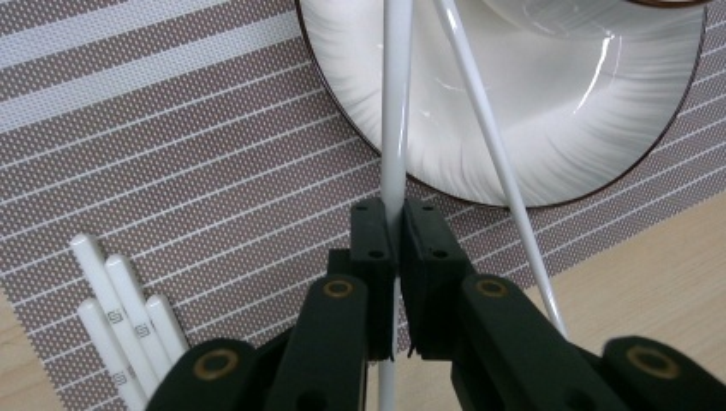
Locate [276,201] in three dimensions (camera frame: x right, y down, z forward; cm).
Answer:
(-3.8, -0.2, 16.4)

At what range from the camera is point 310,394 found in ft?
0.162

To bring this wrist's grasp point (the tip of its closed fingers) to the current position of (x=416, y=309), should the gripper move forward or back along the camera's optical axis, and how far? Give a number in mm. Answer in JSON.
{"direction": "back", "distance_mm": 32}

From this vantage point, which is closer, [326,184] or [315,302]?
[315,302]

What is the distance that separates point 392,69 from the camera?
0.285 ft

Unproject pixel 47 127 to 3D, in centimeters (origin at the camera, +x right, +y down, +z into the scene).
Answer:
(-12.5, -3.1, 14.6)

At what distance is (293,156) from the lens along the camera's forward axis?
165 mm

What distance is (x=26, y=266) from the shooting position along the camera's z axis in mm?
146

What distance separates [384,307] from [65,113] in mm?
152

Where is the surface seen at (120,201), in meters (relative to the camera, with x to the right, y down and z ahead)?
(-0.100, -0.002, 0.152)

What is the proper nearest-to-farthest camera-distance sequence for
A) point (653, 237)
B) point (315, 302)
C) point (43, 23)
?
point (315, 302) → point (43, 23) → point (653, 237)

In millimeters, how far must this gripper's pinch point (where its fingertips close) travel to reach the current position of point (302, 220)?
64

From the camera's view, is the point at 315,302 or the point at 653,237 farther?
the point at 653,237

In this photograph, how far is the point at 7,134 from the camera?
0.144 m

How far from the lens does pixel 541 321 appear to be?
0.206 feet

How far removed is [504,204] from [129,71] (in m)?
0.162

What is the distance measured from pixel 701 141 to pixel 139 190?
294 millimetres

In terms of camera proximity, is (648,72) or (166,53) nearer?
(166,53)

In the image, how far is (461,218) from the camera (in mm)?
181

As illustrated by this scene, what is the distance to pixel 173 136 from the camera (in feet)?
0.509

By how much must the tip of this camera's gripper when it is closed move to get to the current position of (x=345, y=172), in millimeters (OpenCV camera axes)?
(-18, -23, 56)

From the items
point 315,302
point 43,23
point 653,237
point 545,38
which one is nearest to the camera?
point 315,302

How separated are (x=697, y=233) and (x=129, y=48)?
307 millimetres

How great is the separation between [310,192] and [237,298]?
57mm

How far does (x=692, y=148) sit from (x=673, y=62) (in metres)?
0.069

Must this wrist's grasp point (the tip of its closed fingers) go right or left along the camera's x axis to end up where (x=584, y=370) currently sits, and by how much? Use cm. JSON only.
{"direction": "right", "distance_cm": 2.2}

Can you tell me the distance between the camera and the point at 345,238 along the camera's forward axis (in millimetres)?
171
